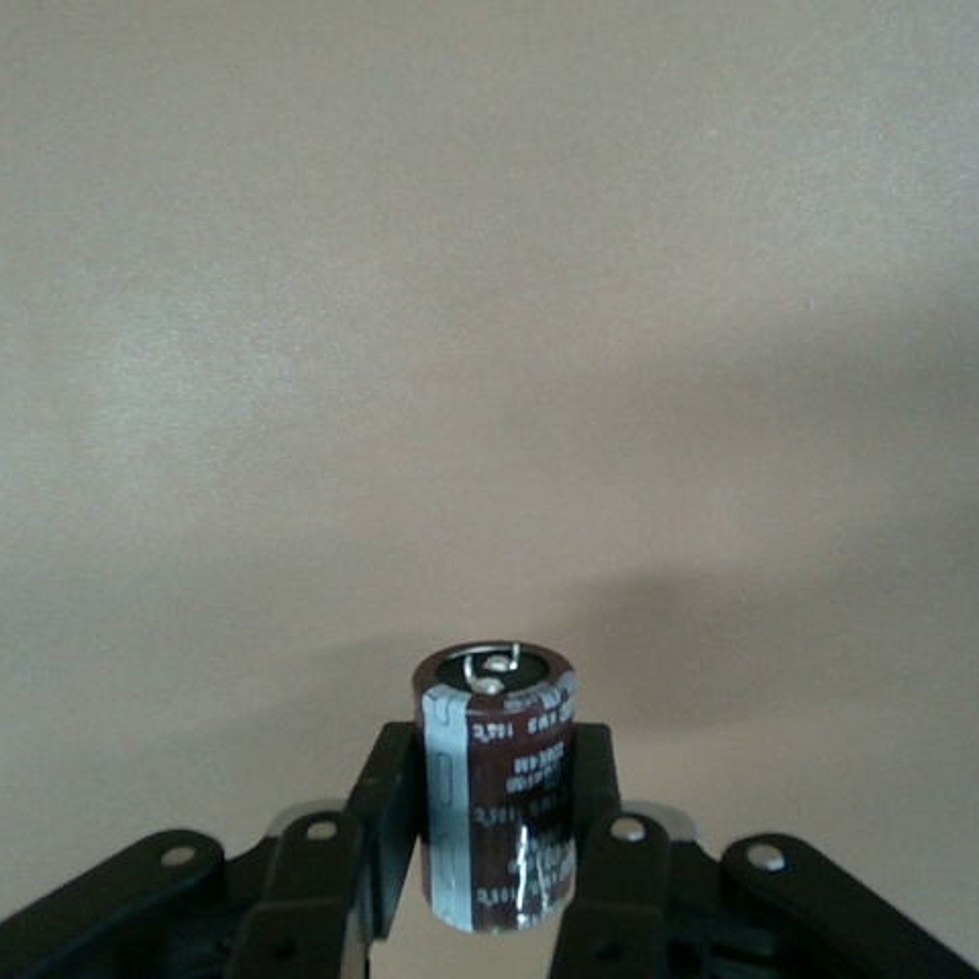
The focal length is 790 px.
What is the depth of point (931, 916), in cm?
24.3
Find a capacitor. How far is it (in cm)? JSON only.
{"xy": [498, 808], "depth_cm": 13.7}
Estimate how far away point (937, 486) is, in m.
0.22
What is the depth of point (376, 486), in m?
0.22
